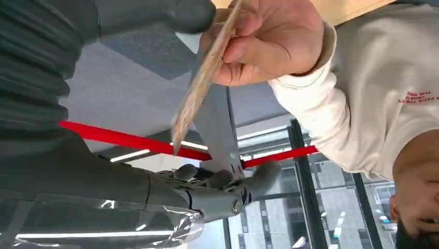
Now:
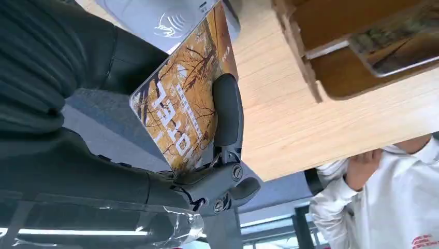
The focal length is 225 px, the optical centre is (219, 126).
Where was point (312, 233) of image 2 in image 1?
[306, 143]
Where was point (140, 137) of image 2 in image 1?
[126, 47]
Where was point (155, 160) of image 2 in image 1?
[147, 73]
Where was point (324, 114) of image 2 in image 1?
out of view
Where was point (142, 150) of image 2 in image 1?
[132, 63]
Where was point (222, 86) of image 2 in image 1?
out of view
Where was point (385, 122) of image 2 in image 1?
out of view
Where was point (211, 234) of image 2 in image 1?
[206, 136]
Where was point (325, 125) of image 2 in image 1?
out of view
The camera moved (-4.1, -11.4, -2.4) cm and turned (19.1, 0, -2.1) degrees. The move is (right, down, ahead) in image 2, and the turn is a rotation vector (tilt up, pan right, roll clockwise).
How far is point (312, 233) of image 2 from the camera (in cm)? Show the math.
Match in image 1: (306, 143)
Lens distortion: small
Corrected for the turn = (306, 143) rotated by (-19.1, 0, 2.1) degrees = (312, 227)
Disparity in y = 227 - 233 = -6 px, too small to triangulate
Estimated depth ~ 323.1 cm
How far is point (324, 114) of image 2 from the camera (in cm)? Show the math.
Match in image 1: out of view, so can't triangulate
Estimated depth ~ 38.7 cm
